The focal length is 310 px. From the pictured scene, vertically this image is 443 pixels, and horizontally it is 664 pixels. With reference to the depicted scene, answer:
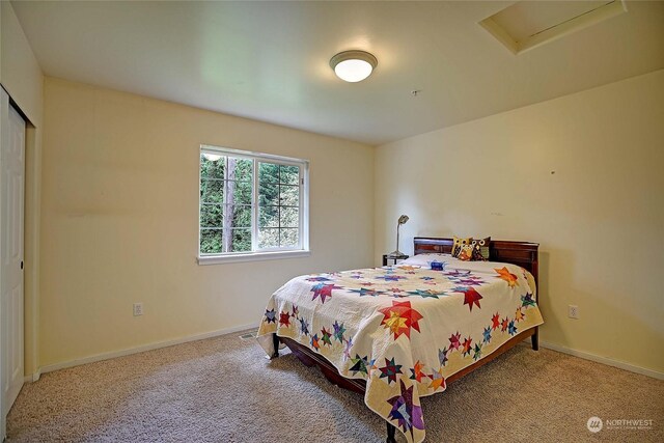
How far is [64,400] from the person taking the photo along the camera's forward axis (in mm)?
2014

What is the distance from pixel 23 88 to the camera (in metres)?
1.96

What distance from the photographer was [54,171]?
2.47 meters

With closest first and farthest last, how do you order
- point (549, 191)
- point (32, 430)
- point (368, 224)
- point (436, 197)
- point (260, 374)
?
1. point (32, 430)
2. point (260, 374)
3. point (549, 191)
4. point (436, 197)
5. point (368, 224)

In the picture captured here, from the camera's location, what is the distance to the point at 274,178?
12.4 ft

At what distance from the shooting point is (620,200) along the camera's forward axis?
2.54 meters

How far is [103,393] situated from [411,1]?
310 centimetres

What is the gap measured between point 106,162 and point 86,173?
175mm

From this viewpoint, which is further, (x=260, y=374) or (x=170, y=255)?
(x=170, y=255)

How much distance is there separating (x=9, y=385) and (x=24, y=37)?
2156 mm

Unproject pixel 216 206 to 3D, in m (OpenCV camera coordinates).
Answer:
(-1.26, -0.16, 3.37)

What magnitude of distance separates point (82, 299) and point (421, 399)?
2.77m

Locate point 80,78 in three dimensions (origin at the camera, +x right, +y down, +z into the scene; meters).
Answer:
(-2.02, -1.15, 2.48)

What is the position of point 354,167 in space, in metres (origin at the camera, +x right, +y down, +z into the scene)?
(0.32, -0.78, 4.46)

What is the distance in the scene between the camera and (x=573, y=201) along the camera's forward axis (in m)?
2.80

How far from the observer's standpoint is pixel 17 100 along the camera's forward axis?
186 centimetres

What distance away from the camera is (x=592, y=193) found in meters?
2.69

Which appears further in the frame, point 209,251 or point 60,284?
point 209,251

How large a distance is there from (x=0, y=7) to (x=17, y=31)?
10.3 inches

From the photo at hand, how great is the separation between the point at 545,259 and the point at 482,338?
52.7 inches

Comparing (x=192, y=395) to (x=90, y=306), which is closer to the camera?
(x=192, y=395)

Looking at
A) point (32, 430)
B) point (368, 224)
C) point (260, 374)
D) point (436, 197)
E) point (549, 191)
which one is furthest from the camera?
point (368, 224)

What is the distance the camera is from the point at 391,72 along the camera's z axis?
2.38 m
